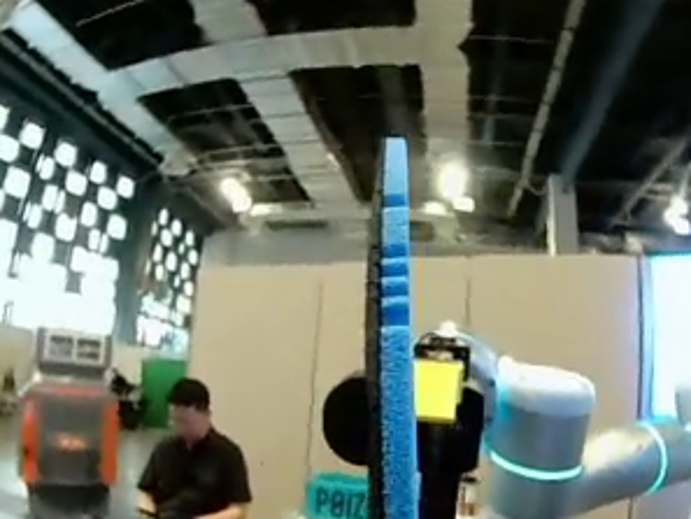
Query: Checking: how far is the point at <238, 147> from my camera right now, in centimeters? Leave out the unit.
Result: 820.2
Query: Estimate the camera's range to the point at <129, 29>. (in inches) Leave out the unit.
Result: 238.1
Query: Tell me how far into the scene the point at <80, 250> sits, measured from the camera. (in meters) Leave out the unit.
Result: 7.699
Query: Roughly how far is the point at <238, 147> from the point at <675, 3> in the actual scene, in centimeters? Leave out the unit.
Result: 677.7
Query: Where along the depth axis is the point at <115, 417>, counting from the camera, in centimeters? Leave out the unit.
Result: 334.3
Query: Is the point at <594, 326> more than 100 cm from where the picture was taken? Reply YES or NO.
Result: YES
